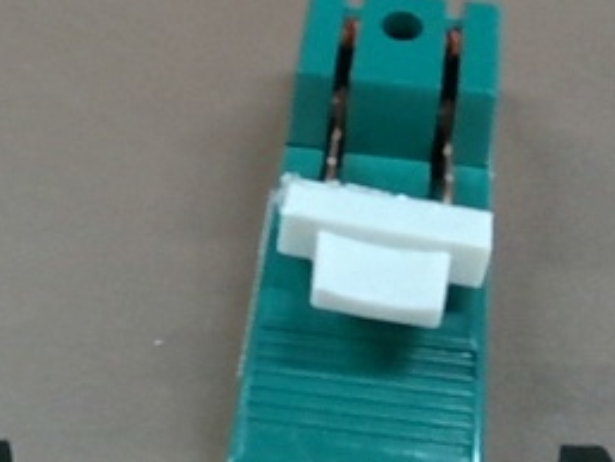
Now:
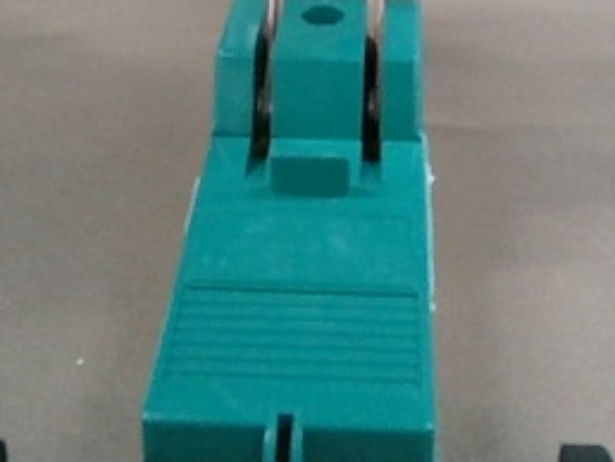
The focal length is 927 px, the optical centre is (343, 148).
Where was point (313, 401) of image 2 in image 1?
[377, 459]
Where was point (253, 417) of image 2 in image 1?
out of view
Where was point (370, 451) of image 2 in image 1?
out of view
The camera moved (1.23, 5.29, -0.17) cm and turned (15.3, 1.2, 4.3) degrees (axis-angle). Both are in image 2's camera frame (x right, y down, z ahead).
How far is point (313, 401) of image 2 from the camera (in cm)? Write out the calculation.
Match in image 1: (377, 459)
Lens distortion: small
Corrected for the turn = (377, 459) rotated by (-15.3, -1.2, -4.3) degrees = (398, 766)
Disparity in y = 766 - 401 = 365 px
Pixels from centre = 766 - 148 = 618 px
Depth = (focal length * move down - pixels from centre * move ahead) / disparity = (927 * 5.29 - 618 * (-0.17)) / 365 = (4903.83 - (-105.06)) / 365 = 5008.89 / 365 = 13.7 cm
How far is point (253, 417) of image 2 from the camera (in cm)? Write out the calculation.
Match in image 1: out of view, so can't triangulate
Depth by eye: about 13.4 cm
